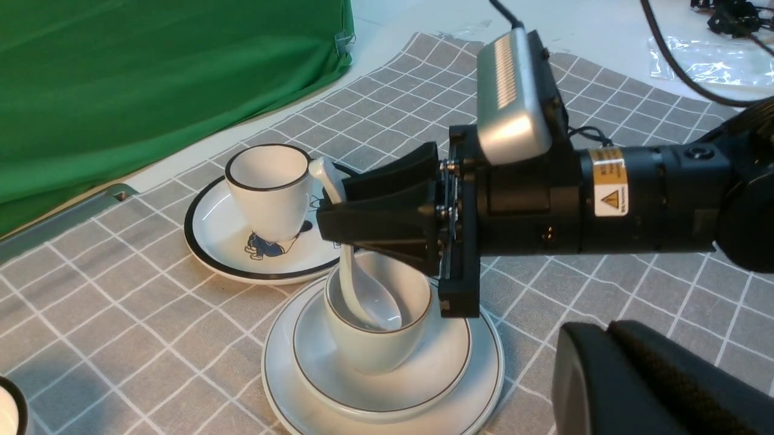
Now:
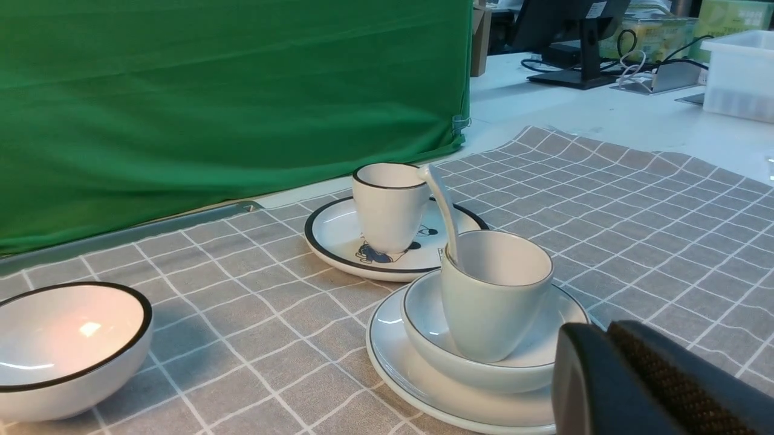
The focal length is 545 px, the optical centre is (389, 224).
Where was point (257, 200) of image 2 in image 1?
[129, 182]
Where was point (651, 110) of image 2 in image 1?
out of view
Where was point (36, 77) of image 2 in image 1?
out of view
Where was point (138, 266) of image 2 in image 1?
[6, 304]
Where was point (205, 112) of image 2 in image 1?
[40, 101]
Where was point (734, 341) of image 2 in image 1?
[605, 300]
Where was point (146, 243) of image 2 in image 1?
[11, 268]
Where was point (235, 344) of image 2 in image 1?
[129, 393]
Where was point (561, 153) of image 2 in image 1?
[451, 64]
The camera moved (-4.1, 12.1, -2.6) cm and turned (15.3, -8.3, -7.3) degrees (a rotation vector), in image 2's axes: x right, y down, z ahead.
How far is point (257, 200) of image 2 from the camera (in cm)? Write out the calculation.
Same point in image 1: (129, 182)
Lens distortion: small
Corrected for the turn = (129, 182) rotated by (-15.3, 8.3, 7.3) degrees = (217, 300)
Shift in y = 300 − 200 = 100 px
Pixels from centre = 300 − 224 = 76 px
Depth = (focal length × move down − pixels from centre × move ahead) ÷ shift = (545 × 12.1 − 76 × (-2.6)) ÷ 100 = (6594.5 − (-197.6)) ÷ 100 = 6792.1 ÷ 100 = 67.9 cm
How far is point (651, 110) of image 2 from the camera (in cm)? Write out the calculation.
Same point in image 1: out of view, so can't triangulate
Depth ≈ 125.0 cm
